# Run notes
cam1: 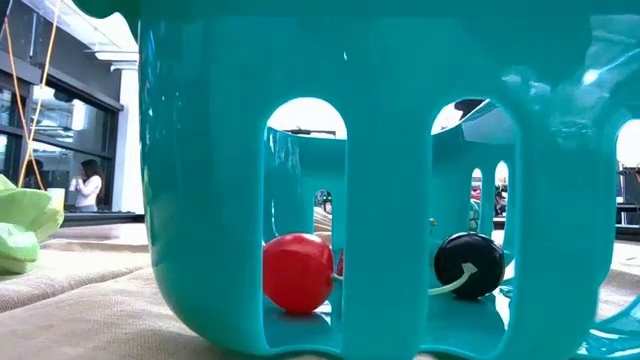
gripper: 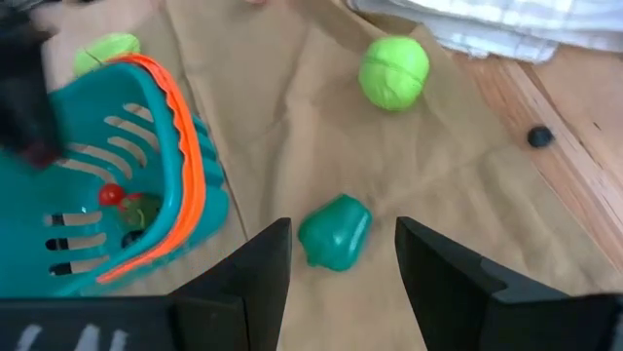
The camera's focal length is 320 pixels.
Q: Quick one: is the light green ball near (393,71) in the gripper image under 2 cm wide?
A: no
